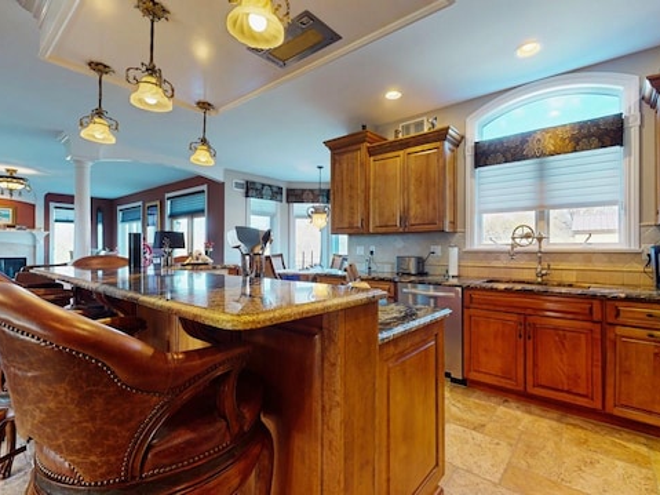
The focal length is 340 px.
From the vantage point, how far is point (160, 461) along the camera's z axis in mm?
827

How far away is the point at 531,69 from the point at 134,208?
32.1 feet

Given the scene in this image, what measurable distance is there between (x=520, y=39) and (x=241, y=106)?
268 centimetres

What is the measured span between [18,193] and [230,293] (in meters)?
11.0

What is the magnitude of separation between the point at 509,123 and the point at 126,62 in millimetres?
3499

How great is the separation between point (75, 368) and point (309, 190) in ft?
23.1

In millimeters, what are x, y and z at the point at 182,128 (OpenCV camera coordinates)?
(-1900, -1546, 4538)

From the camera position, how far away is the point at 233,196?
264 inches

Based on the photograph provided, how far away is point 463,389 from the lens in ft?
9.26

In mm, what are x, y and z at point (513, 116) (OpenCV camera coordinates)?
(1822, -1294, 3245)

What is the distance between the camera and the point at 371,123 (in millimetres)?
4090

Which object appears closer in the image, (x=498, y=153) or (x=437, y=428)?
(x=437, y=428)

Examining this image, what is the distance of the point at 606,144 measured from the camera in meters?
2.64

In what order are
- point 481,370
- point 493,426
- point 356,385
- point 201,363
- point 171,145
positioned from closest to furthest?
point 201,363, point 356,385, point 493,426, point 481,370, point 171,145

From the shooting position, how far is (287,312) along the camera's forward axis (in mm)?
822

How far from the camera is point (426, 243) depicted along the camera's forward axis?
372 cm

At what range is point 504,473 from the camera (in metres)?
1.78

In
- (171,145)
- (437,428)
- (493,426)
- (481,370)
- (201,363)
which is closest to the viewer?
(201,363)

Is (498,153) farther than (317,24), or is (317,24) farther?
(498,153)

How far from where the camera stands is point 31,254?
358 inches

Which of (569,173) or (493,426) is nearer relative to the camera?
(493,426)

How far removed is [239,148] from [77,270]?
350cm

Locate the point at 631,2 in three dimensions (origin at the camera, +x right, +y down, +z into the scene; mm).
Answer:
(1899, -1539, 2016)
